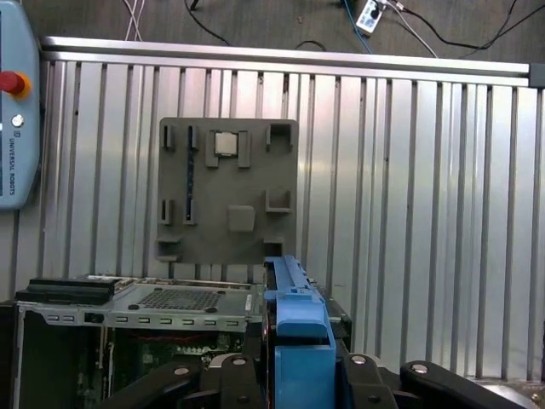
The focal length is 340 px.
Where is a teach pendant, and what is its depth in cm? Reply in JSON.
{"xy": [14, 111], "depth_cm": 47.3}
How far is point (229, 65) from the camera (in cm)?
51.9
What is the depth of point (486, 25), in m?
1.399
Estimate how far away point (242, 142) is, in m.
0.500
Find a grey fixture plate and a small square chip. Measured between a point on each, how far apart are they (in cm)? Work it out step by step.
Grey fixture plate: at (228, 192), depth ≈ 50.4 cm
Small square chip: at (226, 143), depth ≈ 49.8 cm
Gap across the image ≈ 7.2 cm
Depth gap = 50.4 − 49.8 = 0.6 cm
Straight-line distance = √(gap across the image² + depth gap²) = √(7.2² + 0.6²) = 7.2 cm
